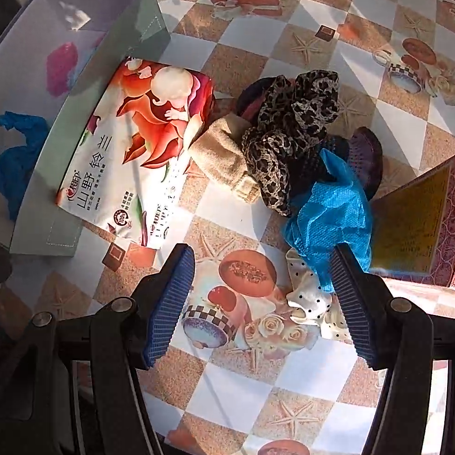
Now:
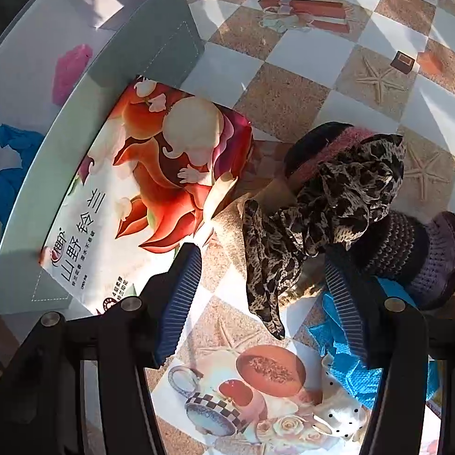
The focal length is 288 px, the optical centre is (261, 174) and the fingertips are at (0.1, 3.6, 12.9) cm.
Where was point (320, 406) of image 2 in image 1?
[292, 293]
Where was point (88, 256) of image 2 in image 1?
[101, 182]
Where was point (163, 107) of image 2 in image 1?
[149, 74]
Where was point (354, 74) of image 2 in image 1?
[286, 45]
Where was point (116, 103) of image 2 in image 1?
[112, 78]
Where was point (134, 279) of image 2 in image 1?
[138, 190]
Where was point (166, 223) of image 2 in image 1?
[159, 147]
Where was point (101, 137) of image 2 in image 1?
[104, 100]
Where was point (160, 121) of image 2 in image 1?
[148, 83]
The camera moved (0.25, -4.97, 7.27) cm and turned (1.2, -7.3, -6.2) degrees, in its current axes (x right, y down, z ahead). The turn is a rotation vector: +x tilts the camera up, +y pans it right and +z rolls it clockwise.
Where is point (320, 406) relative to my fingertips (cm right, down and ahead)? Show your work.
Match in image 1: (292, 293)
Lens distortion: too large to triangulate
Depth ≈ 14.3 cm
Right of the camera ≈ 4.0 cm
Down from the camera ≈ 15.4 cm
Offset = (right, down, depth) - fingertips = (4.0, 15.4, 14.3) - (0.1, 3.6, 12.9) = (3.9, 11.8, 1.4) cm
Is that point where the fingertips would close? no
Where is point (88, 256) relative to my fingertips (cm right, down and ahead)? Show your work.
Match in image 1: (101, 182)
Lens distortion: too large to triangulate
Depth ≈ 14.3 cm
Right of the camera ≈ -10.2 cm
Down from the camera ≈ 4.8 cm
Offset = (right, down, depth) - fingertips = (-10.2, 4.8, 14.3) - (0.1, 3.6, 12.9) = (-10.3, 1.2, 1.4) cm
Is that point where the fingertips would close? no
